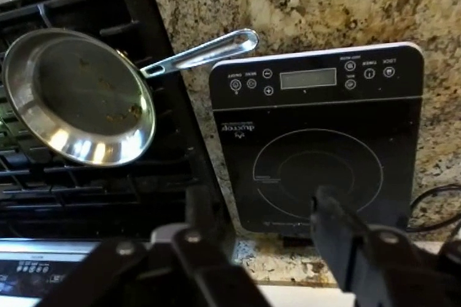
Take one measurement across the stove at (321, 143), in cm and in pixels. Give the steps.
True size ≈ 28.7 cm
Edges: (224, 154), (417, 133)
Apparent size = √((417 - 224)² + (154 - 133)²) = 194 px
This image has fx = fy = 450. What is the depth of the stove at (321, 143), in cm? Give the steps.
Distance = focal length · true size / apparent size = 450 · 28.7 / 194 = 66.6 cm
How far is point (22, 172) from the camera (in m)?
1.002
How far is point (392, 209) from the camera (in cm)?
75.5
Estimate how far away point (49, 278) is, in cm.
91.6
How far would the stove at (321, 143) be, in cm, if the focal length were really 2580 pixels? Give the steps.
Distance = focal length · true size / apparent size = 2580 · 28.7 / 194 = 381.7 cm
